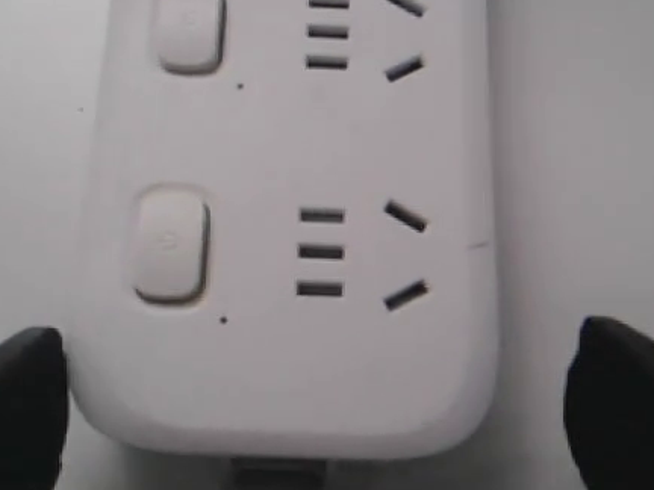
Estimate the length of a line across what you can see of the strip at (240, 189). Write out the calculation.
Physical span ≈ 7.0 cm
Edge pixels: (90, 189), (492, 189)
Span in pixels = 492 − 90 = 402 px
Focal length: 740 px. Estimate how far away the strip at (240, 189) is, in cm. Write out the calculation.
Distance from the camera = focal length × physical span / span in pixels = 740 × 7.0 / 402 = 12.9 cm
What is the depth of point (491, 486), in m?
0.142
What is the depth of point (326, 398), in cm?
11.8
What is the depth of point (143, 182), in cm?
12.8
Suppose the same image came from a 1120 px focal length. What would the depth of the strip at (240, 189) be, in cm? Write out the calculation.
Distance from the camera = focal length × physical span / span in pixels = 1120 × 7.0 / 402 = 19.5 cm
